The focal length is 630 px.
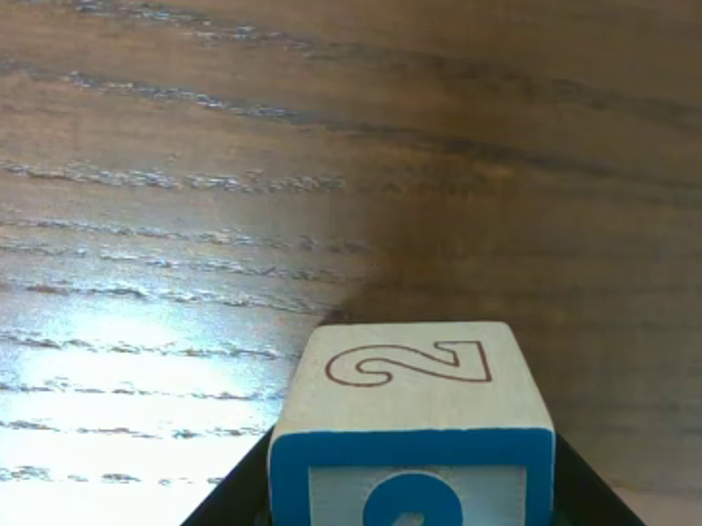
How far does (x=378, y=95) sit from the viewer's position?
8.5 centimetres

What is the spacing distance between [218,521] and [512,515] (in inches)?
1.25

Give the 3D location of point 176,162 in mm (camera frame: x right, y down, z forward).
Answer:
(-24, -14, 90)

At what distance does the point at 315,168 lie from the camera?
3.48 inches

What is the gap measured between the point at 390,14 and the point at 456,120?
1.7 cm

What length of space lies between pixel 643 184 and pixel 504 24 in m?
0.030

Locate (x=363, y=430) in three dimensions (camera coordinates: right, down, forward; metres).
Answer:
(0.002, 0.018, 0.069)

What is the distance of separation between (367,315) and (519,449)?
1.31 inches

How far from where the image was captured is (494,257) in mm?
90

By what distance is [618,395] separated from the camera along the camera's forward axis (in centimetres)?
9.4

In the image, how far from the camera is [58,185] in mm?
92

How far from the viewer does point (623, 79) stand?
0.268 feet

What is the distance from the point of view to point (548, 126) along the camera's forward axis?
8.4 centimetres

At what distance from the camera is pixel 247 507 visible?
7.2cm

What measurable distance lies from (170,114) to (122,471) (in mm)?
57

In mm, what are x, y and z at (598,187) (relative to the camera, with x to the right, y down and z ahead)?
(35, -11, 86)

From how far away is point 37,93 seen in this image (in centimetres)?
8.9

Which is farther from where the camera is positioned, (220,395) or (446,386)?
(220,395)

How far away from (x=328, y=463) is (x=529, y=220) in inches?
1.72
